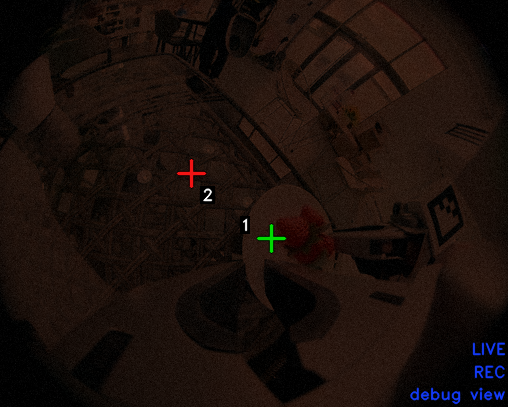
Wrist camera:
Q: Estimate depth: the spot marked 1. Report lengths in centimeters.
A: 12.2 centimetres.
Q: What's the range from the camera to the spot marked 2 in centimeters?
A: 11.5 centimetres.
